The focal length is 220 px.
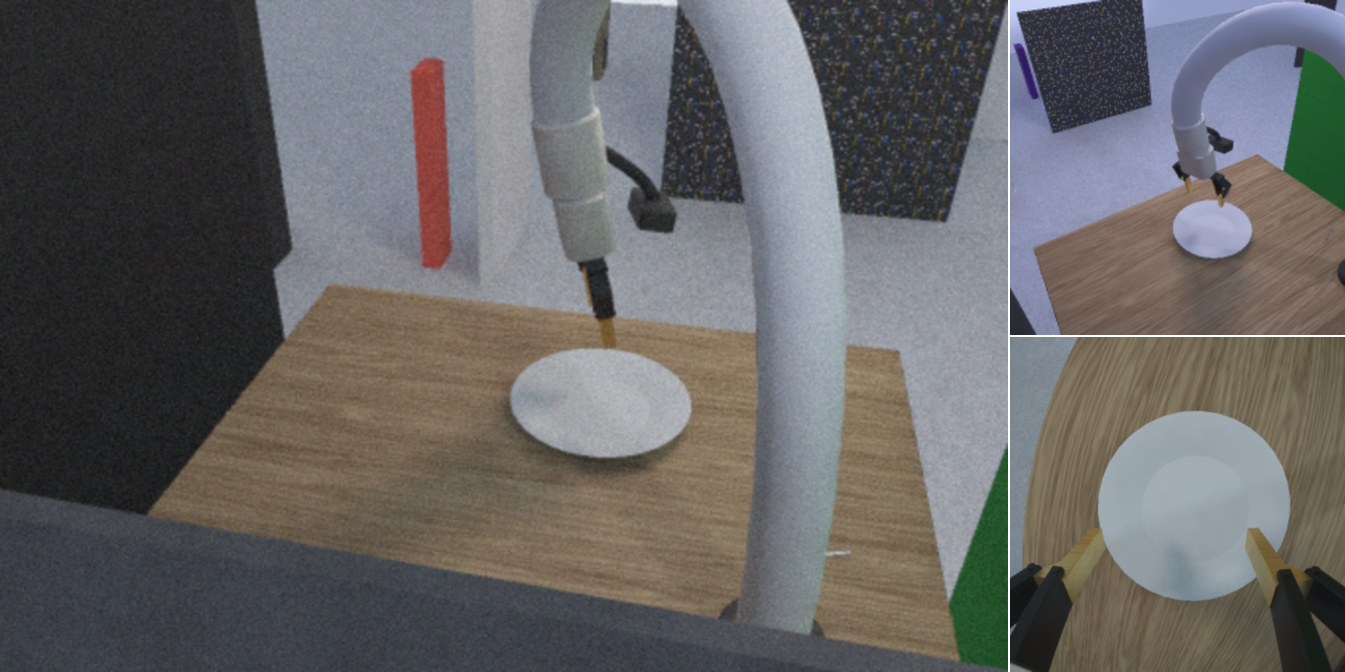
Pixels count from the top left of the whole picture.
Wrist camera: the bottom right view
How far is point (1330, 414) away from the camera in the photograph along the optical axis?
0.694 ft

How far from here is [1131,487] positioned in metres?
0.217

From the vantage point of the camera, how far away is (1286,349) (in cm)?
19.8

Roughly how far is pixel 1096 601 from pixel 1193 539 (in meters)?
0.154

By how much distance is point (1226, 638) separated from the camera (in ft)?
0.860

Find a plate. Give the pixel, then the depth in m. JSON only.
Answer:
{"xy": [1192, 503], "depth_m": 0.226}

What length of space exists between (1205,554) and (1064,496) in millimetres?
176

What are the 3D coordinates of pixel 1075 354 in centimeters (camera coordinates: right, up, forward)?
(-12.8, 18.2, 19.9)

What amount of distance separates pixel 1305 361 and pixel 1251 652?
42.9 cm

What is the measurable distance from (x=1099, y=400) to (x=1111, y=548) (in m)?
0.164

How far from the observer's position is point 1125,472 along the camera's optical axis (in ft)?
0.694

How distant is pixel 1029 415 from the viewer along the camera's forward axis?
0.798 meters

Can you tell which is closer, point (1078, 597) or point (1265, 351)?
point (1265, 351)

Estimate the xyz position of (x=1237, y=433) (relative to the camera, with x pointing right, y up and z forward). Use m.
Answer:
(0.060, 0.072, 0.203)

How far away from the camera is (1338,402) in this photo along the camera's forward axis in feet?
0.684

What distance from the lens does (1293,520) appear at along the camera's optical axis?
23.4 cm
